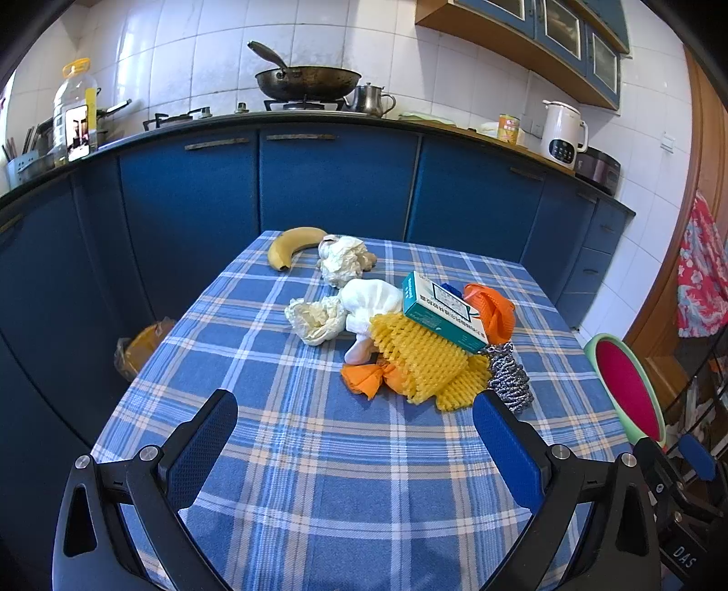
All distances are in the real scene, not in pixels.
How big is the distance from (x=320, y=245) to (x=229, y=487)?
368 mm

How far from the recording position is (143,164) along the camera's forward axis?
0.455 metres

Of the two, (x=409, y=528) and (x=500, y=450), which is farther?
(x=409, y=528)

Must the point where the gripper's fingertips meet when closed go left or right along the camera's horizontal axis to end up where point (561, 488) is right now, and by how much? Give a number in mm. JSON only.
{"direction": "right", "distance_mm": 53}

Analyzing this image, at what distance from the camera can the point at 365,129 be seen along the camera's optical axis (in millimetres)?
548

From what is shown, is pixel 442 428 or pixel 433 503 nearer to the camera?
pixel 433 503

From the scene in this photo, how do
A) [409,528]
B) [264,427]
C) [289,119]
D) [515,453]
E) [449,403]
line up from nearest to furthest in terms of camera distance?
[515,453], [409,528], [264,427], [449,403], [289,119]

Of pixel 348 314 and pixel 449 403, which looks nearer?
pixel 449 403

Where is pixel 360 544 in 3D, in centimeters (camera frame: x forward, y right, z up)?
(13.6, 0.2, -15.3)

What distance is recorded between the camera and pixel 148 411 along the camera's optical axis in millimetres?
189

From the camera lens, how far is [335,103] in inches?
27.78

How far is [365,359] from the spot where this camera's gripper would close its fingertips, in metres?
0.132

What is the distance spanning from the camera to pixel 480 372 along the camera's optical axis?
0.261 meters

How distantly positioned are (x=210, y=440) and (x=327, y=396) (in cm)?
16.3

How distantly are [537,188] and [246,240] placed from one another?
0.882 metres

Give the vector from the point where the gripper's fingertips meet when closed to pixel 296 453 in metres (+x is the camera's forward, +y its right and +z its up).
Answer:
(0.060, -0.046, -0.074)

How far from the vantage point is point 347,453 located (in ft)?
0.641

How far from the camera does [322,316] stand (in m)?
0.273

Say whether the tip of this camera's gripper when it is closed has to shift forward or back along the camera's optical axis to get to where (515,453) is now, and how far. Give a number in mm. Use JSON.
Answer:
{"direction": "back", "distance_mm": 60}

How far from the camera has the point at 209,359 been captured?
0.253 metres

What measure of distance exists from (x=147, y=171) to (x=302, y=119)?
392mm

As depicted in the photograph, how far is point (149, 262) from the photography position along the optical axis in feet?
1.987

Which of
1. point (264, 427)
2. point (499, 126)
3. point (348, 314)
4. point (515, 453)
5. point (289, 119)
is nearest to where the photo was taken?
point (515, 453)

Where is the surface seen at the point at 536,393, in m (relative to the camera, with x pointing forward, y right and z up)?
(0.254, 0.196, -0.091)

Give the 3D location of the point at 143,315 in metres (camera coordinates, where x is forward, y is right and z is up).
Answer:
(0.686, -0.664, -0.016)

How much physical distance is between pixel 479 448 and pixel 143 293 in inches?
34.42

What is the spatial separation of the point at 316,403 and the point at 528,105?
1.589m
